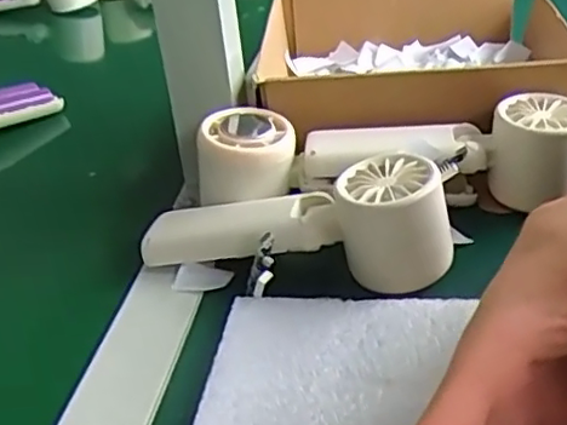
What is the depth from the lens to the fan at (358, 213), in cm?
38.5
